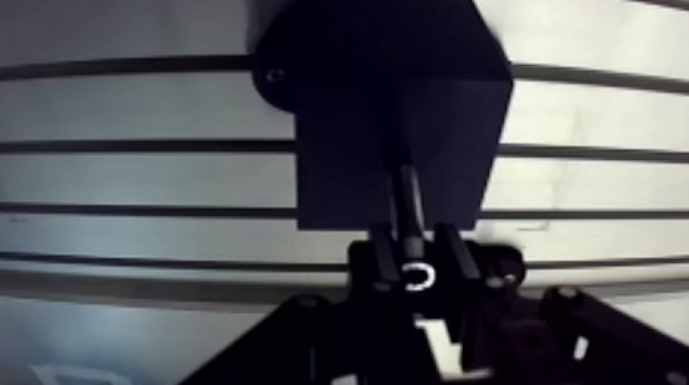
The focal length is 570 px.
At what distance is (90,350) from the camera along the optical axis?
411 mm

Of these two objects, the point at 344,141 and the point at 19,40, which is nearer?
the point at 344,141

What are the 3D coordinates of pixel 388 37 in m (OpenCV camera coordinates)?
(0.016, -0.057, 0.201)

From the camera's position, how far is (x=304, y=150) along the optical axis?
200 mm

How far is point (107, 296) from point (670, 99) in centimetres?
37.9

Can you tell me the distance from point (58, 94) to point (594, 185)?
1.001 ft

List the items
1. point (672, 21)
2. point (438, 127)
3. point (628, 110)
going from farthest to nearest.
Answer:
1. point (628, 110)
2. point (672, 21)
3. point (438, 127)

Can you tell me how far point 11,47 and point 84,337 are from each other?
24.9 cm

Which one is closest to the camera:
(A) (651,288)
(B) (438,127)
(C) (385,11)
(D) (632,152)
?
(B) (438,127)

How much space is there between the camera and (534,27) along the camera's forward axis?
0.798 feet

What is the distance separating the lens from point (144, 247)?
343 millimetres

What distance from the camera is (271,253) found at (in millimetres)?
349

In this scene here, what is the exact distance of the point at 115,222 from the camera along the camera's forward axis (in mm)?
326

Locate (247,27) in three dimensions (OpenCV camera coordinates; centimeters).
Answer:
(-4.2, -7.3, 24.0)

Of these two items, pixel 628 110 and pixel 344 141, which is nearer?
pixel 344 141

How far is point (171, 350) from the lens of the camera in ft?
1.34

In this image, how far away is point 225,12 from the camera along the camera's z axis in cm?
23.5

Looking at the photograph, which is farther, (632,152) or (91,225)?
(91,225)

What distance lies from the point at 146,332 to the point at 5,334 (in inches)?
5.37

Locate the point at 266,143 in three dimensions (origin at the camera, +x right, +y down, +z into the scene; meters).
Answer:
(-0.040, -0.026, 0.292)

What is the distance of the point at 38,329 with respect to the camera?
39.1cm

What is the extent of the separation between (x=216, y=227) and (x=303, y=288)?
0.262 feet

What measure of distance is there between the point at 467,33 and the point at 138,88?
0.16 m
